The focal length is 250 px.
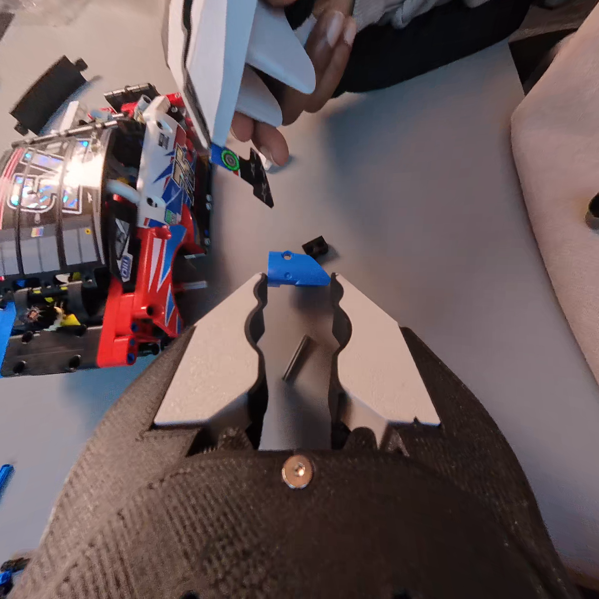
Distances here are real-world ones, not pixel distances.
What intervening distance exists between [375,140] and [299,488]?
234 mm

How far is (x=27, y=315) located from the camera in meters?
0.125

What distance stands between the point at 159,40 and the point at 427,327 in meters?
0.412

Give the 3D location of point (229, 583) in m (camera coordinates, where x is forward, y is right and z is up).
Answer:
(0.038, -0.010, -0.043)

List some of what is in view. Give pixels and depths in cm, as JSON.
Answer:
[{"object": "bench", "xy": [421, 194], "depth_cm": 18.3}, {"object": "lego car", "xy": [129, 226], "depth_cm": 14.0}, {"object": "blue panel", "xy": [296, 269], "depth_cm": 15.3}]

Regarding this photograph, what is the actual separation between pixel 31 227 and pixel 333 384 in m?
0.175

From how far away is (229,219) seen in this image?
0.655 ft

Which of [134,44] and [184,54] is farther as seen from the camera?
[134,44]

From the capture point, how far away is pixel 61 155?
0.141 m

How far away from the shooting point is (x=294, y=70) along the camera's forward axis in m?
0.117

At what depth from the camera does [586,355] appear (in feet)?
0.452

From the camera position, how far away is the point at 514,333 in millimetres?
148

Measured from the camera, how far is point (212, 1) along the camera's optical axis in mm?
86

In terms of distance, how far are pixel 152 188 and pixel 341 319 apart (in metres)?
0.148

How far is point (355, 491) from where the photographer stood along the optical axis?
0.047m

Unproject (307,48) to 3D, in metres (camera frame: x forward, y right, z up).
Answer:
(0.147, 0.004, 0.147)

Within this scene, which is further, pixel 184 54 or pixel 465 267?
pixel 465 267

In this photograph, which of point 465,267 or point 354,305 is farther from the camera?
point 465,267
